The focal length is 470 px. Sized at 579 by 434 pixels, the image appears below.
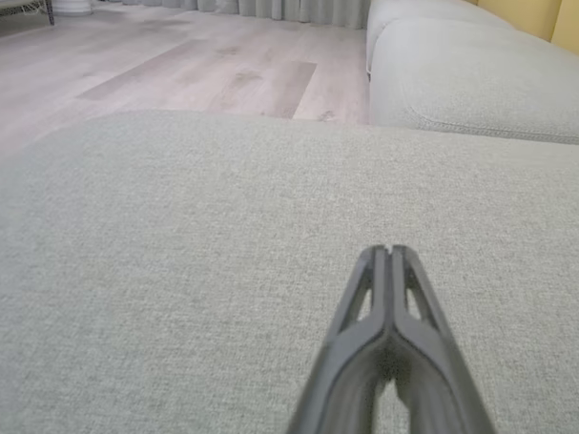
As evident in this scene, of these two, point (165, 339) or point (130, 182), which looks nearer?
point (165, 339)

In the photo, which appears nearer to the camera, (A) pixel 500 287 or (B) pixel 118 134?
(A) pixel 500 287

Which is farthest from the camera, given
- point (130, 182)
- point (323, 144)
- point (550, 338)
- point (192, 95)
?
point (192, 95)

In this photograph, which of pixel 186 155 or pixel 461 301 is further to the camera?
pixel 186 155

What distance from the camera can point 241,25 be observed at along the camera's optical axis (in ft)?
10.789

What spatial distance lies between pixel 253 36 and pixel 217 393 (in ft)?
9.787

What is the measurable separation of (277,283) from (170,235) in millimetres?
78

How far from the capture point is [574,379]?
0.614 ft

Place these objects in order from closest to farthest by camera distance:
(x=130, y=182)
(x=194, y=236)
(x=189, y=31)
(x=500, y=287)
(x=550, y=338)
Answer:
(x=550, y=338), (x=500, y=287), (x=194, y=236), (x=130, y=182), (x=189, y=31)

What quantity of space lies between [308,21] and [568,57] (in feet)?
9.605

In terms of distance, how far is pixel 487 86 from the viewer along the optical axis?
714 mm

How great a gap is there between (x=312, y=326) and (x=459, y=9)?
1984mm

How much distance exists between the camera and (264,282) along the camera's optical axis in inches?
9.75

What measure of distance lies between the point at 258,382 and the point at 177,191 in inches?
6.77

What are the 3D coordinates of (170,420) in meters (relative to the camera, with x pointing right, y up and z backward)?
(-0.045, -0.078, -0.188)

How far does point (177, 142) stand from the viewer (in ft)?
1.382

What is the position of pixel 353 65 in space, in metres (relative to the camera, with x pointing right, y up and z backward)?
(0.332, 0.794, -2.430)

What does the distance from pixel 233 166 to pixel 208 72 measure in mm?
1879

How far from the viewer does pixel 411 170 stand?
1.183ft

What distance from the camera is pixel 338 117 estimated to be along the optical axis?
1.666 metres

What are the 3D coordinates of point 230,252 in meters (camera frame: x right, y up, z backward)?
(-0.032, -0.020, -0.270)

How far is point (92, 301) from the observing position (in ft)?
0.801

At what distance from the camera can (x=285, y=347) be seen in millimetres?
212
